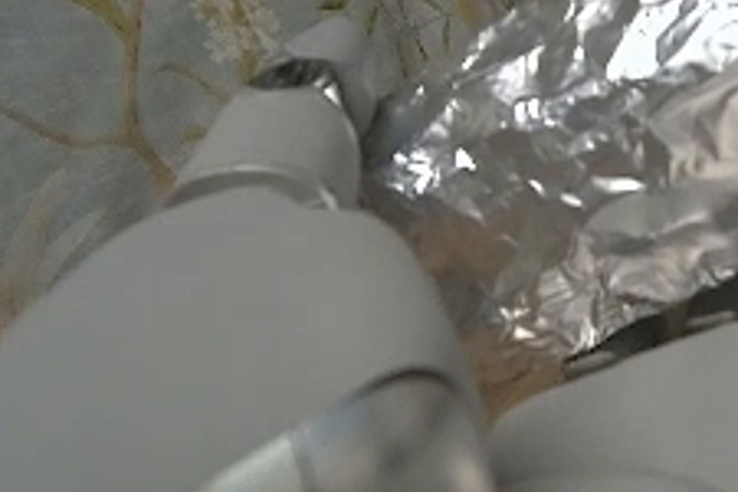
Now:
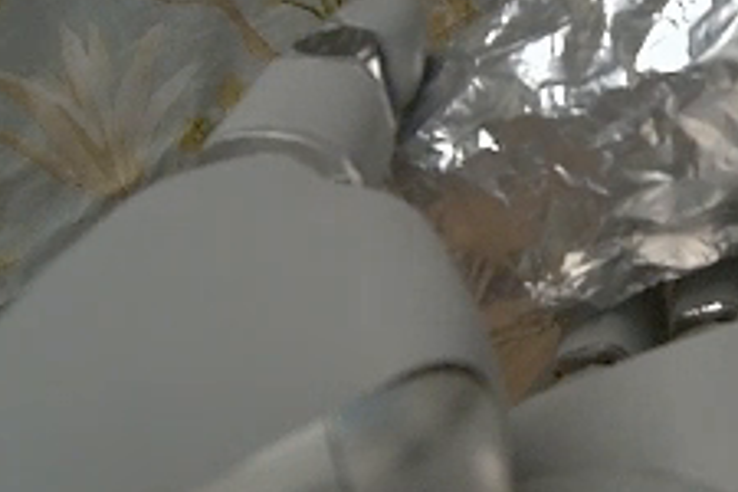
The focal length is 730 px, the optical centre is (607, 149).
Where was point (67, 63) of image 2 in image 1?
out of view
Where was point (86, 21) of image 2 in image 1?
out of view
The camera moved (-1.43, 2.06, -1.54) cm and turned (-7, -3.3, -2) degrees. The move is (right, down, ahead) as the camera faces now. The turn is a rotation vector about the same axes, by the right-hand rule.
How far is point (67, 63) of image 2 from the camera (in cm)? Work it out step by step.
Match in image 1: out of view, so can't triangulate
Depth ≈ 44.5 cm
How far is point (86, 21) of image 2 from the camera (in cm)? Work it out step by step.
Match in image 1: out of view, so can't triangulate
Depth ≈ 45.6 cm
